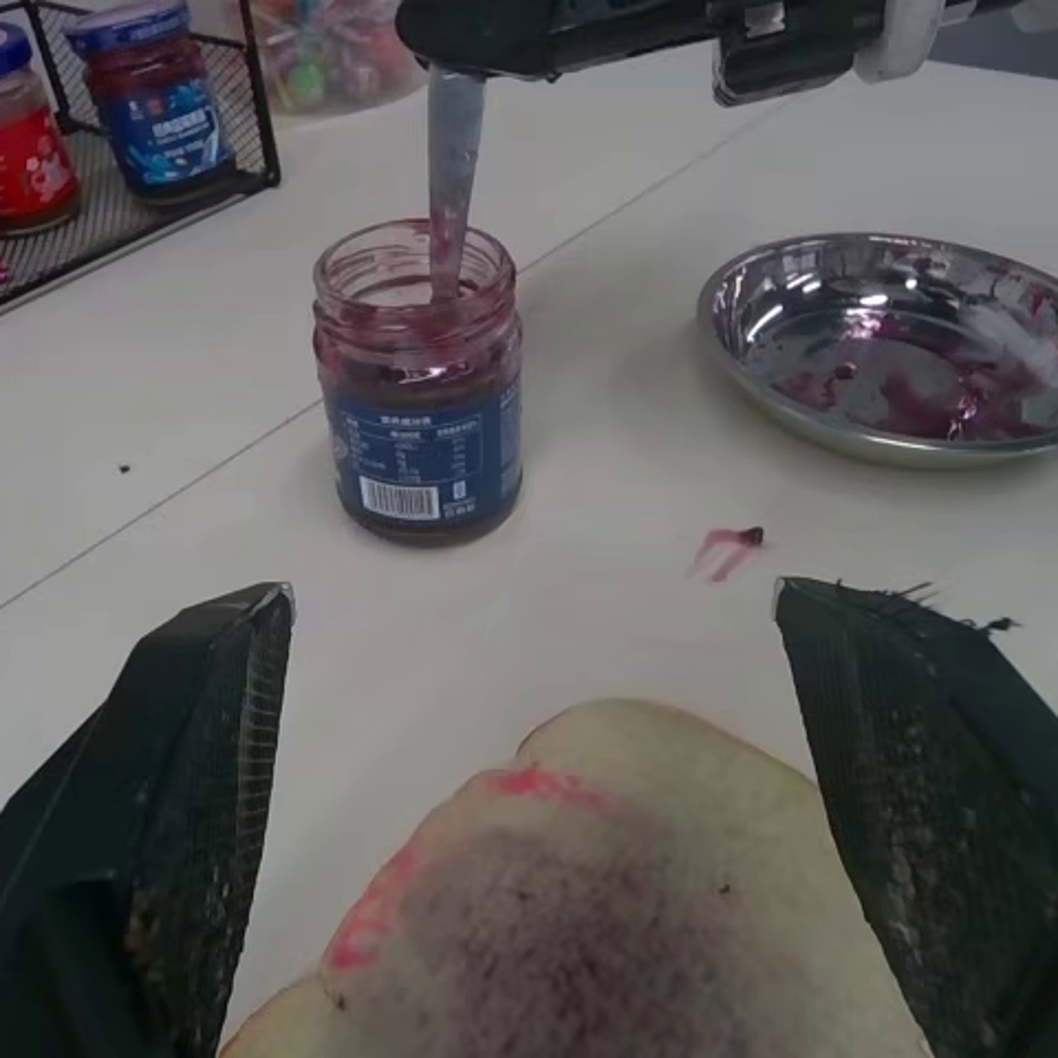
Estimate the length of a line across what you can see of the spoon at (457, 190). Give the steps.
Actual span ≈ 5.1 cm
Endpoints: (457, 73), (457, 283)
Apparent span = 283 - 73 = 210 px
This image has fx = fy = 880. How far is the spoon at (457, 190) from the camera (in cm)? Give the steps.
Depth = focal length × actual span / apparent span = 880 × 5.1 / 210 = 21.4 cm
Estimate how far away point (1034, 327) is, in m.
0.31
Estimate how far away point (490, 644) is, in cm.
23.8
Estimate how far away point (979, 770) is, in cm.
6.5
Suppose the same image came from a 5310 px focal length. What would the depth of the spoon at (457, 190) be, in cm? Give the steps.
Depth = focal length × actual span / apparent span = 5310 × 5.1 / 210 = 129.0 cm
